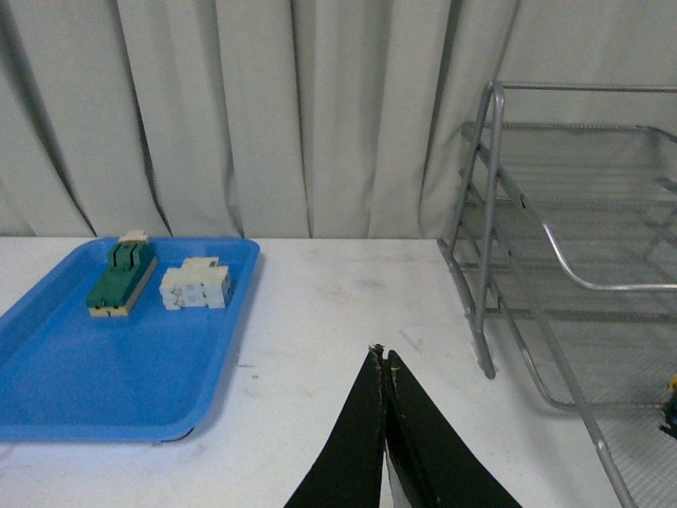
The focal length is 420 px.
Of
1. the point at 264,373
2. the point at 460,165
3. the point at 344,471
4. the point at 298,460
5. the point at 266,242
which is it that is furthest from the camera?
the point at 266,242

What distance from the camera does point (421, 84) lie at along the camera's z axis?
1.734ft

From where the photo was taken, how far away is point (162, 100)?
548 millimetres

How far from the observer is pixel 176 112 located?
1.837 feet

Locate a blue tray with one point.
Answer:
(63,393)

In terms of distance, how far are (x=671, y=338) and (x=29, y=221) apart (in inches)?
35.56

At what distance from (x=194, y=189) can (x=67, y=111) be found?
188 millimetres

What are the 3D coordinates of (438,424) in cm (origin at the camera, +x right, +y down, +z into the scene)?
(1.8, 2.9, 7.3)

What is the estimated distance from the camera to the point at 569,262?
31.1cm

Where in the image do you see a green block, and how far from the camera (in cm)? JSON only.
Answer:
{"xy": [120, 279], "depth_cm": 53.8}

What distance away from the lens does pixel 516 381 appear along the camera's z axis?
445 millimetres

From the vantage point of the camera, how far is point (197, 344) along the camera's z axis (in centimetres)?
48.4

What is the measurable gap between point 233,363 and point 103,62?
0.407 meters

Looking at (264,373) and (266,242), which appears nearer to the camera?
(264,373)

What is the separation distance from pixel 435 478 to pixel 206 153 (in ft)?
1.949

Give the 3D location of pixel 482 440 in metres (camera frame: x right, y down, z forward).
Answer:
(0.133, 0.166, 0.385)

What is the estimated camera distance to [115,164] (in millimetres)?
605

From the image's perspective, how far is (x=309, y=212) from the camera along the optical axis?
2.197ft

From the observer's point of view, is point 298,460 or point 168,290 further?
point 168,290
